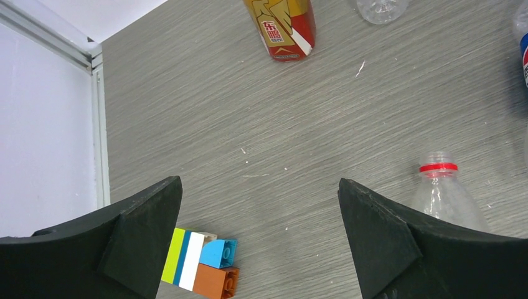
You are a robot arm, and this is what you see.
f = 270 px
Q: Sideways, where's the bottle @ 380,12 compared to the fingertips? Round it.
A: Right: 16 cm.
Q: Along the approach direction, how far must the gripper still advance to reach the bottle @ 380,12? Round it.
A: 29 cm.
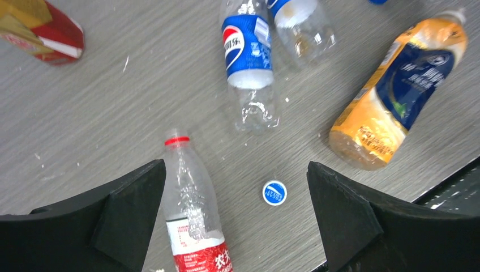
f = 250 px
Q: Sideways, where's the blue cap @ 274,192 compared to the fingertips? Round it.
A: Right: 4 cm.
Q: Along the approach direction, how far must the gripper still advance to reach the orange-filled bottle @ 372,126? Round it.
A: 9 cm.
